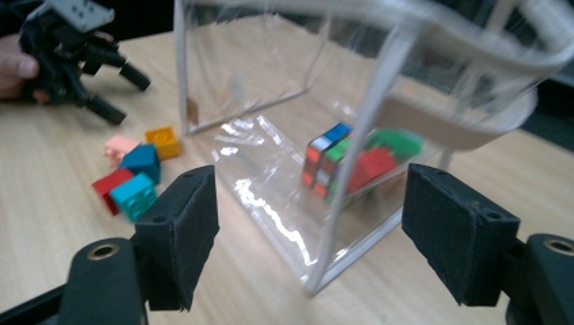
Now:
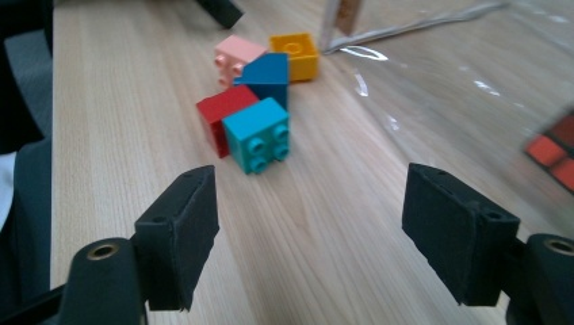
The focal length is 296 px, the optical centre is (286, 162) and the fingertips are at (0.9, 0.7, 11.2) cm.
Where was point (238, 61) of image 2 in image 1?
[121, 152]
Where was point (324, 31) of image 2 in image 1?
[183, 122]
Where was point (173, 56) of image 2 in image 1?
[74, 150]
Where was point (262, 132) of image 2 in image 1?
[136, 195]
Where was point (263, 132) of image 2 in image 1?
[137, 194]
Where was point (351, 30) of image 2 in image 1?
[197, 122]
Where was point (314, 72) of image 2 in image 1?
[179, 150]
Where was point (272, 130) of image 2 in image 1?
[143, 193]
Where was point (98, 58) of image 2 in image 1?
[8, 160]
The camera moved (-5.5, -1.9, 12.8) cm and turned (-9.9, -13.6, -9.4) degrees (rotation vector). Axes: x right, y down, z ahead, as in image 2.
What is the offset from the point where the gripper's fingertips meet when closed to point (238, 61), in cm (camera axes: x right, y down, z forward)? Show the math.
Match in image 1: (121, 152)
Lens distortion: small, but the shift is too small to rely on once the turn is undone
Depth by eye ≈ 19.2 cm
Right of the camera = (x − centre x) × depth ÷ focal length = (238 − 286) × 19.2 ÷ 296 = -3.1 cm
Down from the camera = (y − centre y) × depth ÷ focal length = (61 − 162) × 19.2 ÷ 296 = -6.6 cm
From the fingertips = (right, down, depth) − fingertips = (-3.1, -6.6, 19.2) − (0.9, 0.7, 11.2) = (-4.0, -7.3, 8.0) cm
If I closed now, would that point be between the fingertips? no
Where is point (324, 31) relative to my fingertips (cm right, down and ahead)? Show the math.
Match in image 1: (183, 122)
Lens distortion: small
Corrected for the turn = (183, 122) rotated by (9.9, 13.6, 9.4) degrees = (266, 61)
Disparity in x = 266 − 324 = -58 px
Pixels from centre = 266 − 286 = -20 px
Depth = (focal length × move right − pixels from centre × move ahead) ÷ disparity = (296 × (-5.5) − (-20) × 12.8) ÷ (-58) = (-1628 − (-256)) ÷ (-58) = -1372 ÷ (-58) = 23.7 cm
Right of the camera = (x − centre x) × depth ÷ focal length = (324 − 286) × 23.7 ÷ 296 = 3.0 cm
Down from the camera = (y − centre y) × depth ÷ focal length = (31 − 162) × 23.7 ÷ 296 = -10.5 cm
From the fingertips = (right, down, depth) − fingertips = (3.0, -10.5, 23.7) − (0.9, 0.7, 11.2) = (2.1, -11.2, 12.5) cm
If I closed now, would that point be between the fingertips? no
